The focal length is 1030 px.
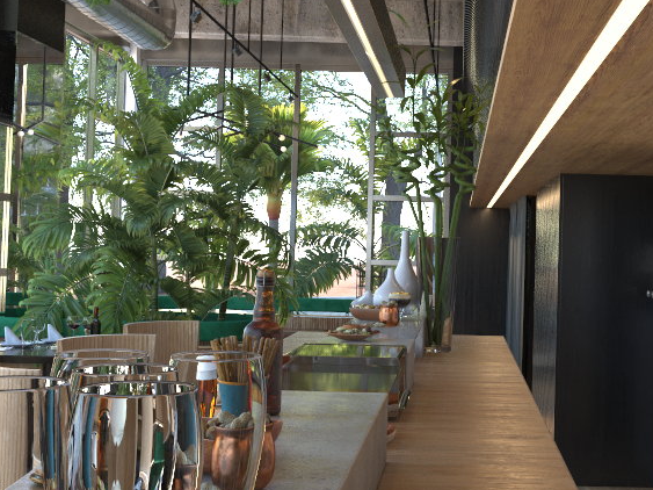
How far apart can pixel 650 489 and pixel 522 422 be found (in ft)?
13.4

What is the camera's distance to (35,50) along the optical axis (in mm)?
9617

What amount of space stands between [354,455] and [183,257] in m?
7.56

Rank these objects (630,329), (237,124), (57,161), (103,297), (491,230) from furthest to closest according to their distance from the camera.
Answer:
(491,230) > (57,161) > (237,124) > (103,297) > (630,329)

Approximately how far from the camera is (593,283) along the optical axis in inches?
258

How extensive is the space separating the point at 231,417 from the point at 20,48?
29.0 feet

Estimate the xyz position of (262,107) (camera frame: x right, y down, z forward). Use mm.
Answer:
(-584, -1283, 9758)

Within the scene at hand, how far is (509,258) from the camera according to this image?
11603mm

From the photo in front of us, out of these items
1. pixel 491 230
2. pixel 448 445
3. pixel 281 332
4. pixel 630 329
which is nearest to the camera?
pixel 281 332

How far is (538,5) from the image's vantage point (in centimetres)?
206

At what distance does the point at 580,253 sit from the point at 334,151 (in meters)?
6.90

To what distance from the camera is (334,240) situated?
43.2 ft

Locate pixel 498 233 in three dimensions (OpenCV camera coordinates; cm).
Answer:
(213, -13, 1267)

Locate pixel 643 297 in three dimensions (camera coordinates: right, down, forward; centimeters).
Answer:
(205, 35, 650)

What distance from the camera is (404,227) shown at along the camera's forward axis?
1305cm

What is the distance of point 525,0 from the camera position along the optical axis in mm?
2025

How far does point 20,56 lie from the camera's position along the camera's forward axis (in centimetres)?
932

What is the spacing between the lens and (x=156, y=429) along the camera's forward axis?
0.82m

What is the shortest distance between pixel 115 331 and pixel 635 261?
14.2ft

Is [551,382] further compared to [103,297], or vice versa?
[103,297]

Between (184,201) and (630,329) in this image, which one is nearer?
(630,329)

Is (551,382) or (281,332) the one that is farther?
(551,382)

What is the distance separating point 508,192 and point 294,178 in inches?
182
